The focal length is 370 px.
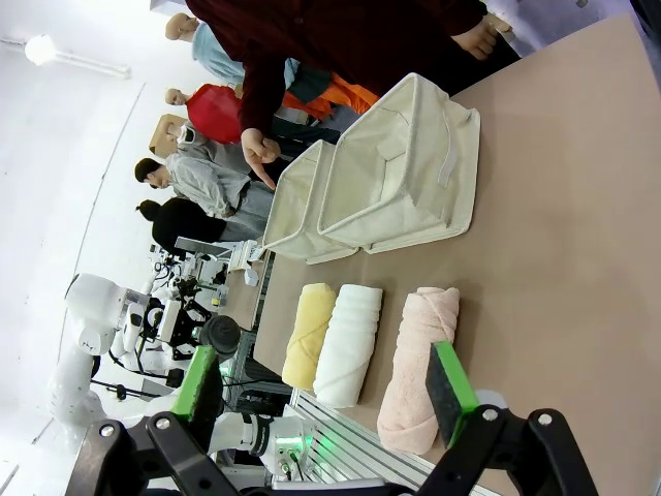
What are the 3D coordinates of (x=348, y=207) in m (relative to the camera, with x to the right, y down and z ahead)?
(0.034, -0.096, 0.737)

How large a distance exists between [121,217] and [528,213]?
5415 mm

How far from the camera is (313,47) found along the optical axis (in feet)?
2.476

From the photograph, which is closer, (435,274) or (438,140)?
(438,140)

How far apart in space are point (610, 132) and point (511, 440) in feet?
1.347

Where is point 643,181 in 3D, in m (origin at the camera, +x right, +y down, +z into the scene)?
(0.323, -0.077, 0.282)

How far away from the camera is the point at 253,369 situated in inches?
83.52

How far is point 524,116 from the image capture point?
460 mm

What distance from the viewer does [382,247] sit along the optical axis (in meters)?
0.679

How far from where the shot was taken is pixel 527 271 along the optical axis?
403mm

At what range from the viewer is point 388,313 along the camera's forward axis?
631 millimetres

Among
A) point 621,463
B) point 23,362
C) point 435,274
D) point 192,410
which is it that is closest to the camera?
point 192,410

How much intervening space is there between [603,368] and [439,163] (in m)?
0.341

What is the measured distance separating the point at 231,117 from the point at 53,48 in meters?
4.002

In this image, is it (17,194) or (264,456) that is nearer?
(264,456)

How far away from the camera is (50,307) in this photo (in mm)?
3981

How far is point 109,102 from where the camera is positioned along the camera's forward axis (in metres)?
4.778

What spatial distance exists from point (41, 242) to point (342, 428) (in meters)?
5.136

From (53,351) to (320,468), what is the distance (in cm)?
483.2

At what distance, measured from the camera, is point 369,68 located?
78.2 cm

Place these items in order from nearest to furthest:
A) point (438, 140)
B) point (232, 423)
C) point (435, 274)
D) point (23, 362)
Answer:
point (438, 140)
point (435, 274)
point (232, 423)
point (23, 362)

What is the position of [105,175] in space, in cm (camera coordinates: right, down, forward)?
(-330.3, -117.4, 466.9)

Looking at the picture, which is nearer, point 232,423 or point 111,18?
point 232,423
